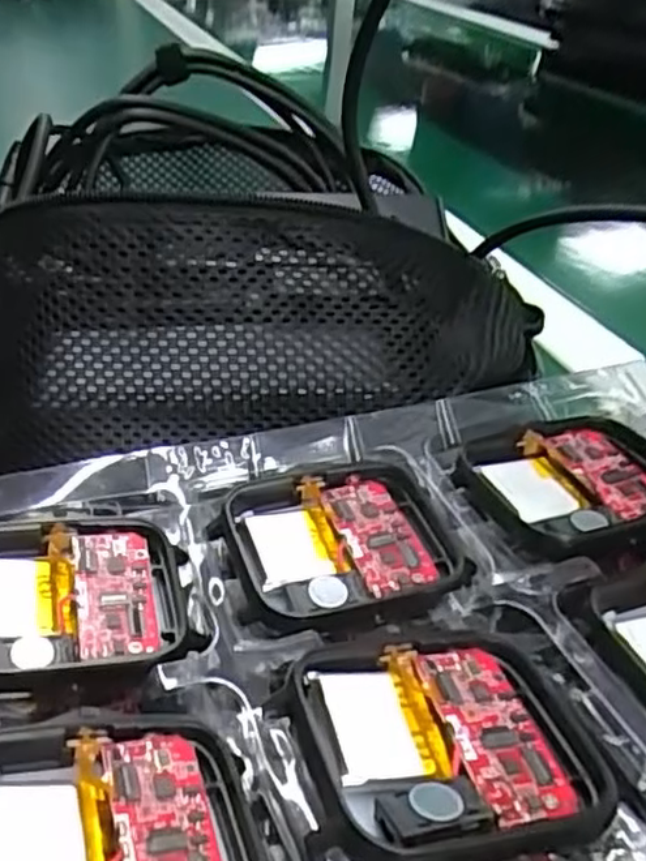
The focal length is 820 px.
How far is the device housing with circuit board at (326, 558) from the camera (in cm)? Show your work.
Opposite edges: (209, 527), (474, 571)
Physical size ≈ 5.4 cm
Size in the image = √((474 - 209)² + (571 - 527)²) = 269 px
Depth = focal length × physical size / size in the image = 820 × 5.4 / 269 = 16.5 cm
